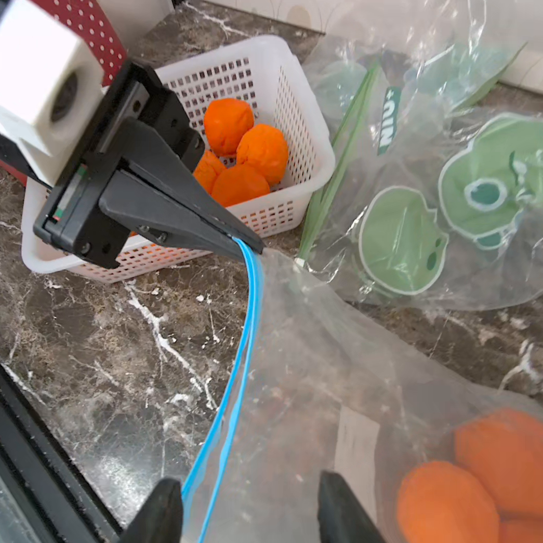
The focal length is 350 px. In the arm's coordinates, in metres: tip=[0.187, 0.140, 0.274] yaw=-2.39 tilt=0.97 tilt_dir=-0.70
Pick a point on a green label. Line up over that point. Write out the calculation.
Green label: at (391, 104)
Where the gripper would land: (302, 497)
Gap right in the picture: about 0.122 m
Gap up in the picture: about 0.346 m
Picture right, in the arm's axes = (cos(yaw), sin(yaw)) = (cos(-2.39), sin(-2.39)) = (-0.731, -0.683)
Picture up, in the arm's axes = (-sin(yaw), cos(yaw)) = (0.683, -0.731)
Move = gap right * picture right + gap up * picture up = 0.122 * (-0.731, -0.683) + 0.346 * (0.683, -0.731) = (0.147, -0.336) m
Target = tip + move = (0.187, 0.140) + (0.147, -0.336) = (0.334, -0.196) m
Distance to move = sqrt(0.147^2 + (-0.336)^2) = 0.367 m
Lined up before moving (within 0.02 m)? 0.367 >= 0.02, so no
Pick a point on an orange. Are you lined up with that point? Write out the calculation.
Orange: at (446, 513)
Where the gripper would land: (302, 497)
Gap right in the picture: about 0.106 m
Gap up in the picture: about -0.008 m
Picture right, in the arm's axes = (cos(yaw), sin(yaw)) = (cos(-2.39), sin(-2.39)) = (-0.731, -0.683)
Picture up, in the arm's axes = (-sin(yaw), cos(yaw)) = (0.683, -0.731)
Move = gap right * picture right + gap up * picture up = 0.106 * (-0.731, -0.683) + (-0.008) * (0.683, -0.731) = (-0.083, -0.067) m
Target = tip + move = (0.187, 0.140) + (-0.083, -0.067) = (0.104, 0.073) m
Distance to move = sqrt((-0.083)^2 + (-0.067)^2) = 0.107 m
Lined up (within 0.02 m)? 0.107 >= 0.02, so no
